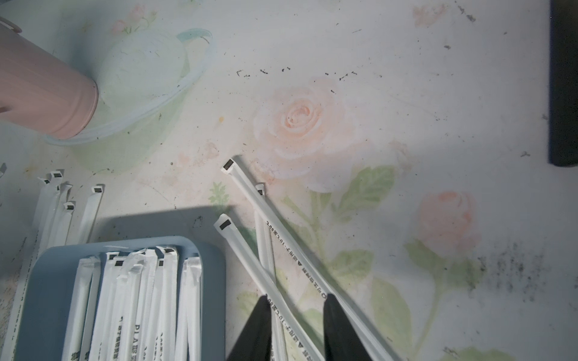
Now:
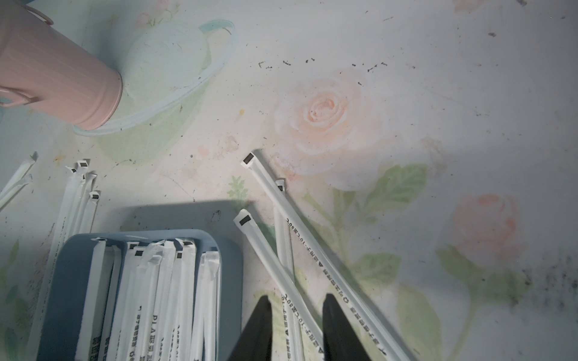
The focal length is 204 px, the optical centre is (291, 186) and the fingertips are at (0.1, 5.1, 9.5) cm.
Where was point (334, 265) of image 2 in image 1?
[312, 263]
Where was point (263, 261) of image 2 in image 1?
[244, 264]
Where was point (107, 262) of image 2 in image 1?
[85, 274]
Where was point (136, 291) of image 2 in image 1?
[117, 301]
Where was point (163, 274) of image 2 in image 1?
[145, 282]
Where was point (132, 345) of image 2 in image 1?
[113, 357]
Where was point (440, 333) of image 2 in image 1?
[409, 320]
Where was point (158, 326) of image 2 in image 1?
[141, 336]
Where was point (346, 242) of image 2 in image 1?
[323, 241]
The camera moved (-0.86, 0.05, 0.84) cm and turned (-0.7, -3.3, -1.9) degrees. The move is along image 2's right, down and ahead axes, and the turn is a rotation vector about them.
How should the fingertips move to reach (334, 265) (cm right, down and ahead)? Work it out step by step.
Match in image 1: (312, 263)
Lens distortion: small, but non-square pixels can throw off triangulation
Depth ≈ 16.8 cm
Right of the camera ≈ 3.6 cm
Down from the camera ≈ 6.0 cm
Offset = (right, down, depth) − fingertips = (3.6, 6.0, 16.8) − (0.1, 5.1, 9.5) = (3.5, 0.9, 7.3) cm
Between the fingers? no
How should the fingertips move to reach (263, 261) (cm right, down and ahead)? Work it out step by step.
Match in image 1: (244, 264)
Lens distortion: small
With the camera's turn undone = (244, 264) rotated by (0.7, 3.3, 1.9) degrees = (254, 259)
Disparity in x = 254 − 263 = -9 px, too small to triangulate
Depth ≈ 17.9 cm
Right of the camera ≈ -2.4 cm
Down from the camera ≈ 6.2 cm
Offset = (right, down, depth) − fingertips = (-2.4, 6.2, 17.9) − (0.1, 5.1, 9.5) = (-2.5, 1.1, 8.4) cm
Between the fingers? no
